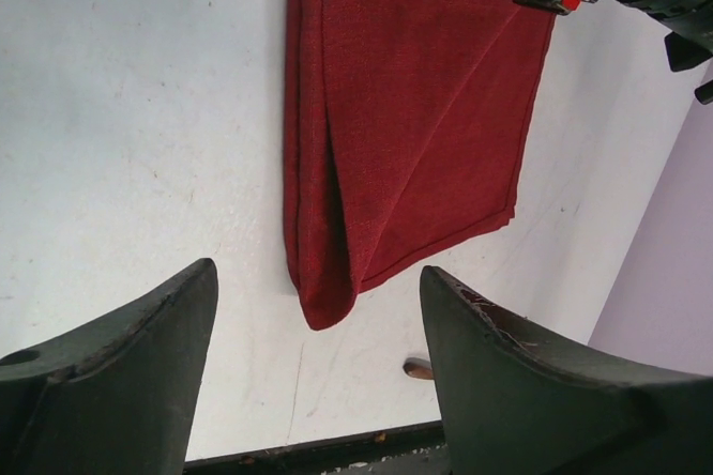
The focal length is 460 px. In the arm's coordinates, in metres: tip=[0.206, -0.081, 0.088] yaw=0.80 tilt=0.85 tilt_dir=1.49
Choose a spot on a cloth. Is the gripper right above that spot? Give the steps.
Cloth: pixel (415, 51)
Spot straight below the gripper: (197, 208)
Error right in the picture ≈ 0.137 m
Error up in the picture ≈ 0.064 m
Picture right, in the arm's axes = (cos(yaw), sin(yaw)) = (cos(0.80), sin(0.80)) = (0.697, 0.717)
Picture up, in the arm's axes = (-sin(yaw), cos(yaw)) = (-0.717, 0.697)
Move = error right × picture right + error up × picture up = 0.137 × (0.697, 0.717) + 0.064 × (-0.717, 0.697) = (0.050, 0.143) m
Goal = tip + move = (0.206, -0.081) + (0.050, 0.143) = (0.256, 0.062) m
Length of the move = √(0.050² + 0.143²) = 0.151 m
Lined up (within 0.02 m)? 0.151 ≥ 0.02, so no
